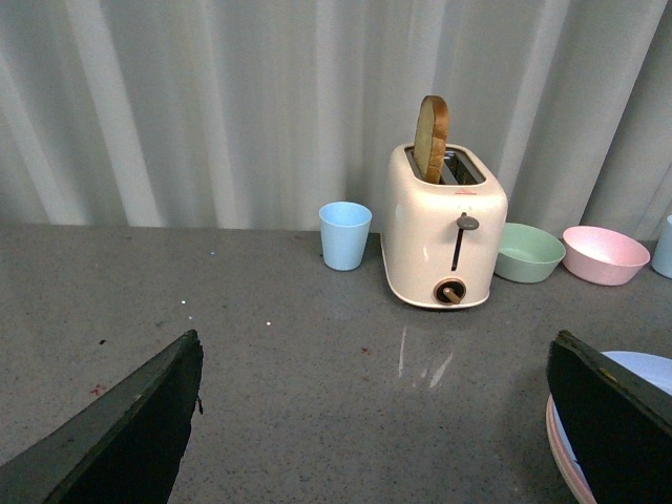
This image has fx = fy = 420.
For alignment with the toaster located at (x=442, y=228), the direction of travel is right.
Along the tool axis, the toaster located at (x=442, y=228) sits beyond the tool tip by 36 centimetres.
